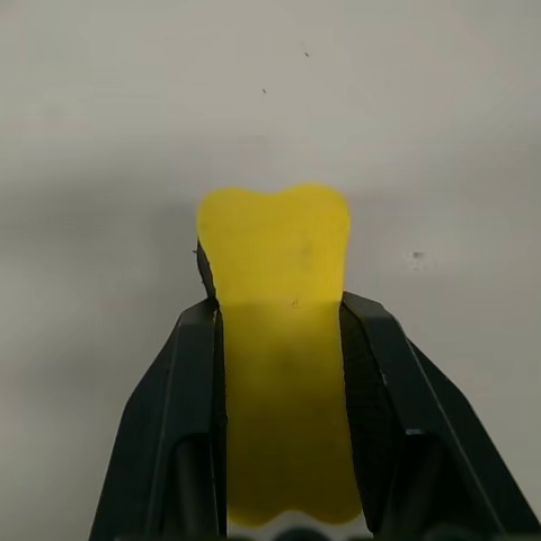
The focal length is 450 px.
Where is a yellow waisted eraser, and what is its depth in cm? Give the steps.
Pixel: (275, 247)
Edge pixels: (272, 194), (284, 509)
Apparent size = sqrt((284 - 272)**2 + (509 - 194)**2) = 315 px
True size ~ 5.9 cm
Depth = focal length * true size / apparent size = 450 * 5.9 / 315 = 8.4 cm
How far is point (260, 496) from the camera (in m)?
0.078
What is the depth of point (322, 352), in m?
0.085
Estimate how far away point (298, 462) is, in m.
0.079
